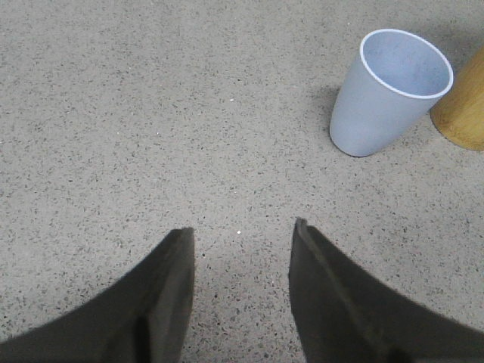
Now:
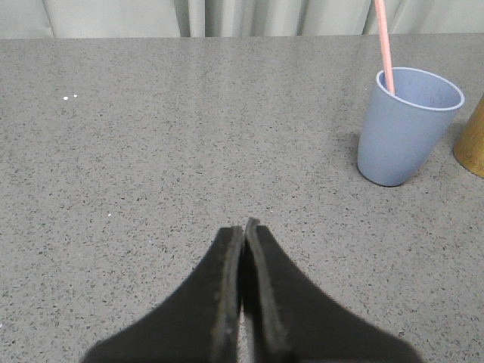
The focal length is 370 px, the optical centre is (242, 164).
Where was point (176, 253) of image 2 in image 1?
[133, 248]
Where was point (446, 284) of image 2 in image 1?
[401, 270]
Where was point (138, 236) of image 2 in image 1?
[90, 229]
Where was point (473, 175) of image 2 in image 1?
[445, 141]
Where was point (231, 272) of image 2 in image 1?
on the gripper
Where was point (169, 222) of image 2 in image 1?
[125, 210]
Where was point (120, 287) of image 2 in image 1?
[74, 291]
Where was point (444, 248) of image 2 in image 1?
[405, 230]
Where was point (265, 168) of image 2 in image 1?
[230, 136]
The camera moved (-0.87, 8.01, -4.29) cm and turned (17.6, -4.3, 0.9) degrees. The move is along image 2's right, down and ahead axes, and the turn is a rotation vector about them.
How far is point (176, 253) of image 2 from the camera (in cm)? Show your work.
Match in image 1: (133, 248)
Lens distortion: small
Without the rotation = (133, 248) rotated by (-17.6, 4.3, -0.9) degrees = (153, 379)
Parallax in y = 379 - 253 = 126 px
Pixels from centre = 379 - 164 = 215 px
Depth = (focal length · move down - pixels from centre · move ahead) / parallax = (370 · 8.01 - 215 · (-4.29)) / 126 = (2963.7 - (-922.35)) / 126 = 3886.05 / 126 = 30.8 cm
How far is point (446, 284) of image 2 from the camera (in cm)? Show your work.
Match in image 1: (401, 270)
Lens distortion: small
Without the rotation = (401, 270) rotated by (-17.6, 4.3, -0.9) degrees = (467, 414)
Parallax in y = 414 - 284 = 130 px
Pixels from centre = 414 - 164 = 250 px
Depth = (focal length · move down - pixels from centre · move ahead) / parallax = (370 · 8.01 - 250 · (-4.29)) / 130 = (2963.7 - (-1072.5)) / 130 = 4036.2 / 130 = 31.0 cm
